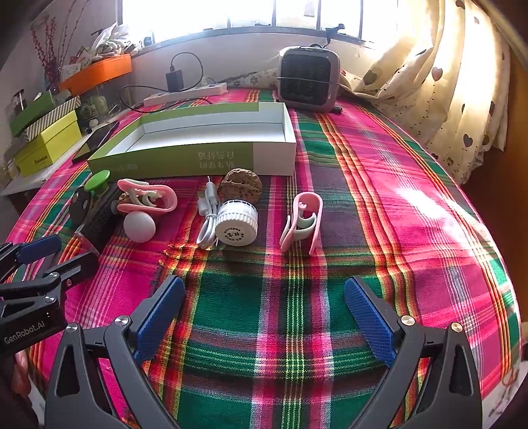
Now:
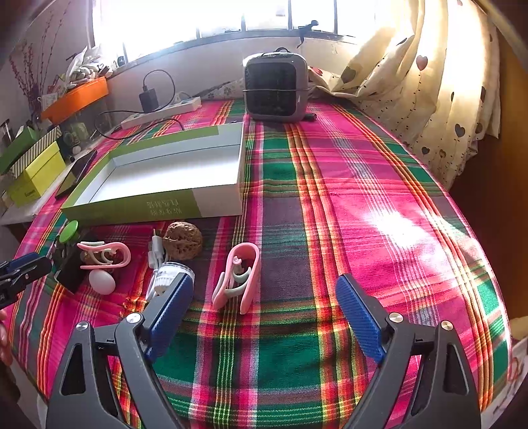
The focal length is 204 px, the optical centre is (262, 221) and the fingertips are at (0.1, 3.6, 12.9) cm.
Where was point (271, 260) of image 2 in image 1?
[326, 213]
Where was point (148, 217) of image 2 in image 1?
[193, 171]
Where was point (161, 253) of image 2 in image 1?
[216, 199]
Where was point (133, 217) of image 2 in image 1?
[175, 171]
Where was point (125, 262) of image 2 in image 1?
[170, 207]
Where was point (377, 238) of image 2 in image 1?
[409, 207]
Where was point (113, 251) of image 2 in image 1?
[158, 194]
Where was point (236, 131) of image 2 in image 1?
[277, 109]
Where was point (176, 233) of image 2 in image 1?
[240, 177]
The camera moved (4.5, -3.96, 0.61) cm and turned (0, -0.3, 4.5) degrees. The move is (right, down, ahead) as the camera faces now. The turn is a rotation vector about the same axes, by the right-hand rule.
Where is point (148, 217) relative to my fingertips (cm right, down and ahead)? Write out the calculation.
Match in image 1: (193, 171)
Lens distortion: too large to triangulate
Estimated depth: about 17.9 cm
Right of the camera: about -11.3 cm
Down from the camera: about -0.4 cm
From the fingertips = (right, down, depth) - fingertips = (-11.3, -0.4, 17.9) - (0.1, 3.6, 12.9) = (-11.4, -4.0, 5.0) cm
If I closed now, would that point be between the fingertips? no
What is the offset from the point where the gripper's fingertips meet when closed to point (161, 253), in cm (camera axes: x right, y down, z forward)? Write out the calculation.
Match in image 1: (216, 199)
Lens distortion: too large to triangulate
Estimated depth: about 14.6 cm
Right of the camera: about -8.0 cm
Down from the camera: about 2.6 cm
From the fingertips = (right, down, depth) - fingertips = (-8.0, 2.6, 14.6) - (0.1, 3.6, 12.9) = (-8.1, -1.0, 1.7) cm
If I closed now, would that point be between the fingertips? no
